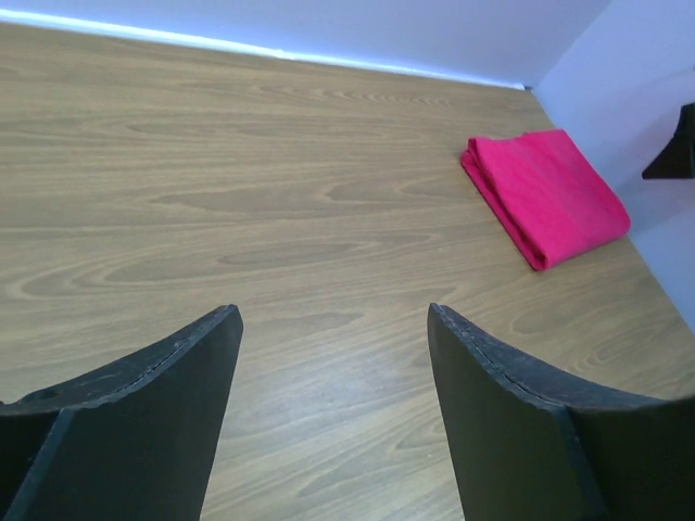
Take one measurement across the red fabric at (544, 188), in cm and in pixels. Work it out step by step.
Actual span ≈ 20.2 cm
Opposite edges: (511, 139), (586, 250)
Apparent span = √((586 - 511)² + (250 - 139)²) = 134 px
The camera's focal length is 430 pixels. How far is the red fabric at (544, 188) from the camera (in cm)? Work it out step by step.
Depth = focal length · actual span / apparent span = 430 · 20.2 / 134 = 64.8 cm
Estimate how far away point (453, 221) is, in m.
0.56
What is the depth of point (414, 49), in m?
0.68
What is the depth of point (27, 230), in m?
0.35
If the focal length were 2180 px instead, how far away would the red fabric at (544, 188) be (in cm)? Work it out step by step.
Depth = focal length · actual span / apparent span = 2180 · 20.2 / 134 = 328.6 cm
